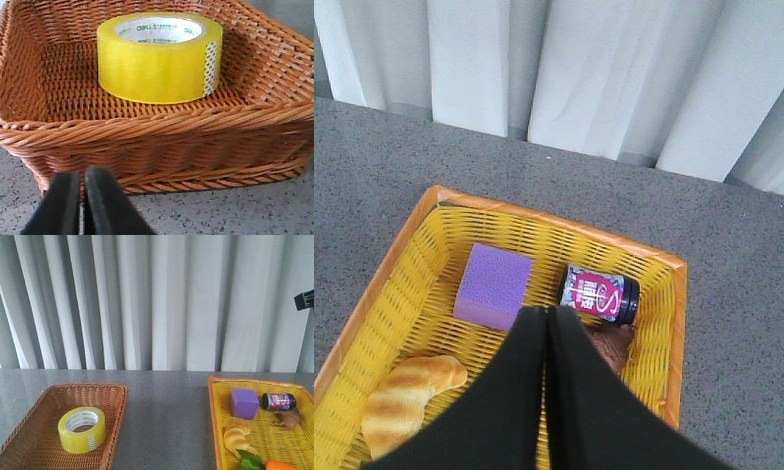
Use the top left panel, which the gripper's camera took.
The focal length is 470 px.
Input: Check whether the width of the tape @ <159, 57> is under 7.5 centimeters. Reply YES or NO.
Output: NO
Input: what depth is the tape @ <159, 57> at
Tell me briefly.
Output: About 37.9 centimeters from the camera.
